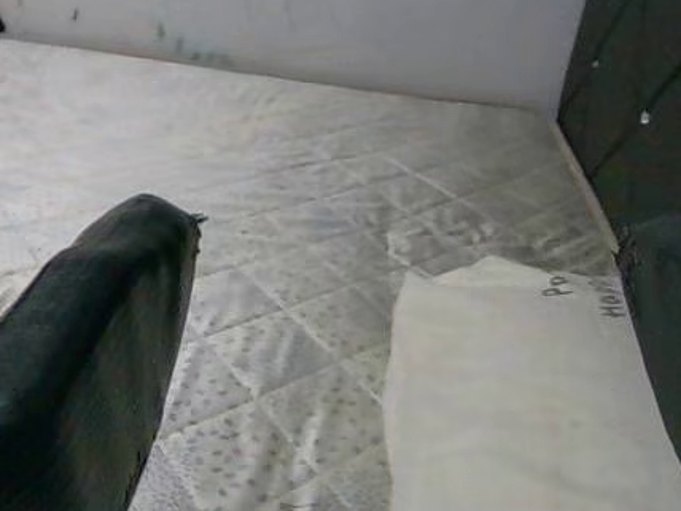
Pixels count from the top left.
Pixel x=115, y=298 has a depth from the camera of 7 centimetres.
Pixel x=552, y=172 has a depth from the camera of 109 centimetres.
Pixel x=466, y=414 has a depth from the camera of 47 centimetres.
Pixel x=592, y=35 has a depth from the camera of 112 centimetres.
